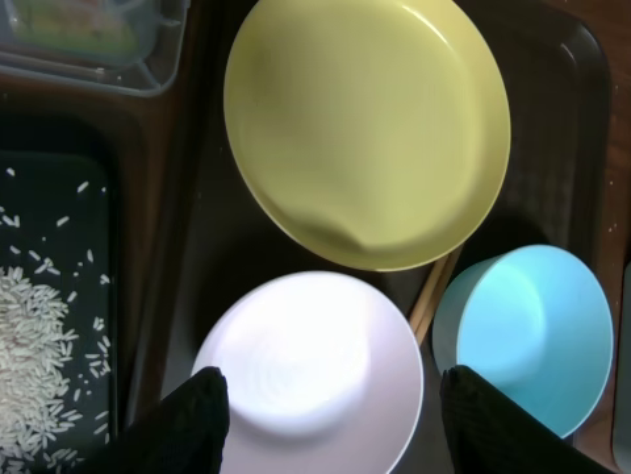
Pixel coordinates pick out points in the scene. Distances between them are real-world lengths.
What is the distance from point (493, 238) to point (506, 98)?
0.314ft

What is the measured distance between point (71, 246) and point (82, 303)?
2.9cm

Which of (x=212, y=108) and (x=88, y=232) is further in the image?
(x=212, y=108)

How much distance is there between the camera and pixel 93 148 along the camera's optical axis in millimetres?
225

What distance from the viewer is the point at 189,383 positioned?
0.082 meters

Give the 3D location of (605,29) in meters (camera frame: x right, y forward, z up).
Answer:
(0.238, 0.339, 0.170)

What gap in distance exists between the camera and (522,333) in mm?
301

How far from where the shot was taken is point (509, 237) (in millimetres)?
303

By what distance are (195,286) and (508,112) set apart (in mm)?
225

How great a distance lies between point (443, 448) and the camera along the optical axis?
11.08 inches

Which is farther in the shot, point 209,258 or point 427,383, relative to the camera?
point 427,383

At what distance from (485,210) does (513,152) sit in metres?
0.066

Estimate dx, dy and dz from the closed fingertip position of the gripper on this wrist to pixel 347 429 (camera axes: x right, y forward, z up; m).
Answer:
(0.017, 0.158, -0.081)

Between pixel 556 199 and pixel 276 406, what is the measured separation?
0.252m

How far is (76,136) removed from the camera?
223mm

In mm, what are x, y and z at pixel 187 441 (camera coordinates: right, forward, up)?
(-21, 72, -34)

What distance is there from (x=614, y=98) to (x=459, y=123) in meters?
0.163

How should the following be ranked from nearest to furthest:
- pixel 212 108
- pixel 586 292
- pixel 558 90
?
pixel 212 108 → pixel 586 292 → pixel 558 90

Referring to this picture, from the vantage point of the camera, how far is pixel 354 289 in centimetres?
22.6

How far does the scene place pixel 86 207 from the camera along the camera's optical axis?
0.733 ft

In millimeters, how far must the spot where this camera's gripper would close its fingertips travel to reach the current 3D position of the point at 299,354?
161

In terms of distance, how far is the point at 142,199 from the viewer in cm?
23.2

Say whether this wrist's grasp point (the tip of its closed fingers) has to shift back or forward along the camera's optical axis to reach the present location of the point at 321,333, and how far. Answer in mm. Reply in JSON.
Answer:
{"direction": "forward", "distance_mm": 160}

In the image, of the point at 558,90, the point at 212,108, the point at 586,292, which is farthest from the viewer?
the point at 558,90

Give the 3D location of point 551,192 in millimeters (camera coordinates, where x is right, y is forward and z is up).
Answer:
(179, 315, 33)

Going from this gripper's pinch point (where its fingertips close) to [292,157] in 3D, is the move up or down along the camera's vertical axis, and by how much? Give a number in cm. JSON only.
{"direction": "up", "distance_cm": 8.1}

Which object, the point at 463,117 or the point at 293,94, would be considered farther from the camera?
the point at 463,117
